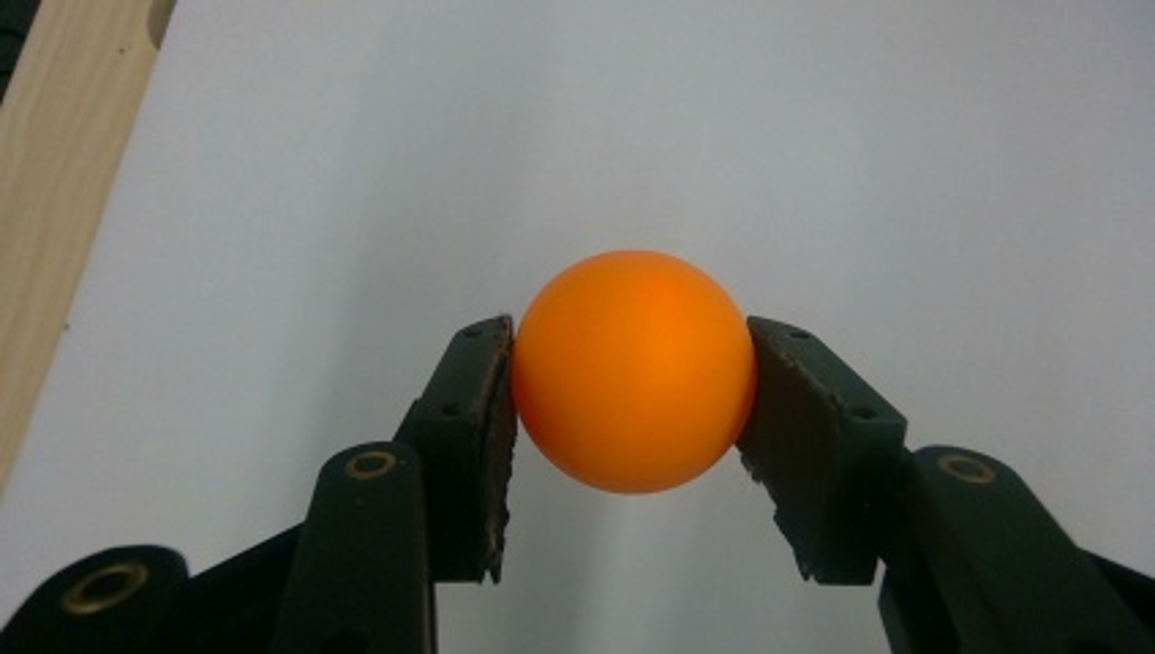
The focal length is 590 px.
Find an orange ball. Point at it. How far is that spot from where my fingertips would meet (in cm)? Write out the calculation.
Where the fingertips would meet: pixel (627, 366), depth ≈ 11.4 cm
Orange ball: pixel (630, 347), depth ≈ 7.6 cm
Forward = object depth − fingertip depth = 7.6 − 11.4 = -3.8 cm
Right of the fingertips ≈ -0.3 cm
Down from the fingertips ≈ -0.5 cm
Distance = √(forward² + right² + down²) = √((-3.8)² + (-0.3)² + (-0.5)²) = 3.8 cm
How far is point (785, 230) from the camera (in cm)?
18.9
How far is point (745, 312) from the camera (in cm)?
18.6
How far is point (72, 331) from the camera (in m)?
0.219
